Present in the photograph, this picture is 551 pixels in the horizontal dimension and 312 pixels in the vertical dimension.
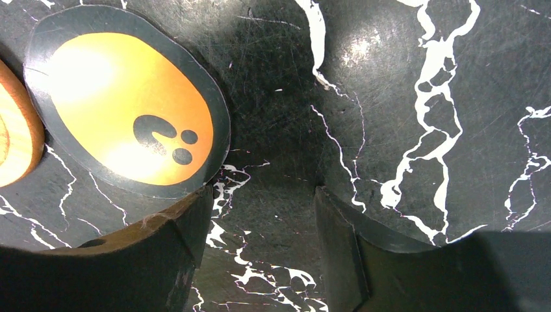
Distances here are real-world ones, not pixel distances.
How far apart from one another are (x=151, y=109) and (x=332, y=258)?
97 millimetres

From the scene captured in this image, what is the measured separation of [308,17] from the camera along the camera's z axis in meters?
0.103

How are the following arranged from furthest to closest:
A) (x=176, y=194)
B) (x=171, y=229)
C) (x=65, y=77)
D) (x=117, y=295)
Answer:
(x=176, y=194) → (x=65, y=77) → (x=171, y=229) → (x=117, y=295)

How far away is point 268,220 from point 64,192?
0.113m

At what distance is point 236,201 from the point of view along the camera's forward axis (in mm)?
156

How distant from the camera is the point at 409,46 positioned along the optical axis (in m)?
0.109

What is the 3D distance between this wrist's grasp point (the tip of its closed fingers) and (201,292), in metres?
0.112

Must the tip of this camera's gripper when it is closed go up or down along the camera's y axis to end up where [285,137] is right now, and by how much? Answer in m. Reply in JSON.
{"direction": "up", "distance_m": 0.028}

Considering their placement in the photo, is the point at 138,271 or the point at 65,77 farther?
the point at 65,77

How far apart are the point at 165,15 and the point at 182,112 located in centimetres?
3.8

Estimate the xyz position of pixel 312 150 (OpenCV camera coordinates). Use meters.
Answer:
(0.018, -0.004, 0.137)

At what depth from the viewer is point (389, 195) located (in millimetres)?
154

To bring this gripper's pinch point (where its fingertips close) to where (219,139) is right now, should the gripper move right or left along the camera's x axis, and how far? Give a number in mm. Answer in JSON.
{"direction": "left", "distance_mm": 19}

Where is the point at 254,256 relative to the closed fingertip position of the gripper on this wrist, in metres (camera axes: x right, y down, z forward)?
(-0.006, 0.046, 0.035)

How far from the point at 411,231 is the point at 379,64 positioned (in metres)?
0.108

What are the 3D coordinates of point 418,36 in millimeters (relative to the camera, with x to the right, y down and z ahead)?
(55, -47, 107)

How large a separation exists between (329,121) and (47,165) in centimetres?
14.2

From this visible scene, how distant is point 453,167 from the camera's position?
14.3 cm

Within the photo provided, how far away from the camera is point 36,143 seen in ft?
0.419

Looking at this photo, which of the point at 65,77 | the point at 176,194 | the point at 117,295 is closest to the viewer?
the point at 117,295

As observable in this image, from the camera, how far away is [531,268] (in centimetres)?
3.1

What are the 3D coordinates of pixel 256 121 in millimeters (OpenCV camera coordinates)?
(-9, -17, 128)

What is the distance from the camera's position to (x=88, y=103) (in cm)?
12.1

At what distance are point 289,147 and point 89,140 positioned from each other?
0.310ft

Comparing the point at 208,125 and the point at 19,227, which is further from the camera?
the point at 19,227

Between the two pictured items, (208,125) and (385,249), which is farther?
(208,125)

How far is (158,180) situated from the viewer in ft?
0.480
